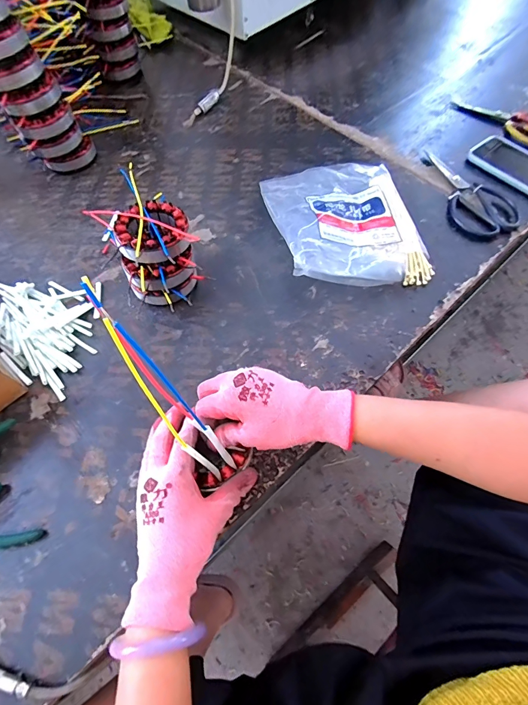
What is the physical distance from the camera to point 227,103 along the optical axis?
683mm

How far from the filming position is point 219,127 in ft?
2.15

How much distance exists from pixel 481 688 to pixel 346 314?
1.263ft

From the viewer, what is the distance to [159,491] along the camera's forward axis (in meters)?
0.30

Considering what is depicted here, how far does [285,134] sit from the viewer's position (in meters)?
0.64

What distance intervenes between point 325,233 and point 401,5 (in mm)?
876

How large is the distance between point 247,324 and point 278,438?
19.0cm

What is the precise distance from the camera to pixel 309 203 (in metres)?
0.52

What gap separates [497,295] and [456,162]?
66.5cm

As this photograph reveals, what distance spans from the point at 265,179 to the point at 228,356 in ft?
1.08

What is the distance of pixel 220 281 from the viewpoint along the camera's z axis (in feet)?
1.61

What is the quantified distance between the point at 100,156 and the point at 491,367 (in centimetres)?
108.5

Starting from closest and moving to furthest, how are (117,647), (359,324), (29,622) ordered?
(117,647) < (29,622) < (359,324)

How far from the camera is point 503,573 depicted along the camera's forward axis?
1.284 feet

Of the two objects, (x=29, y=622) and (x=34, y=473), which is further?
(x=34, y=473)

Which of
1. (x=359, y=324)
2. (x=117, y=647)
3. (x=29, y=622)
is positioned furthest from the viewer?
(x=359, y=324)

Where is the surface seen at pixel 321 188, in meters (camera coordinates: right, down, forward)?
(0.089, -0.255, 0.553)

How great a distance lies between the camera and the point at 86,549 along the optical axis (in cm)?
34.1

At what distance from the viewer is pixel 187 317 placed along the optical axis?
46.7 cm

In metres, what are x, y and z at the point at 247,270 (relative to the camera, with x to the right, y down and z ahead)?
(-0.024, -0.115, 0.500)

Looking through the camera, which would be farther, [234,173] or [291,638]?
[291,638]

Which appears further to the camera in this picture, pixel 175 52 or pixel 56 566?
pixel 175 52

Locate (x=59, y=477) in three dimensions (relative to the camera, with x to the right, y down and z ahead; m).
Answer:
(-0.216, 0.132, 0.373)
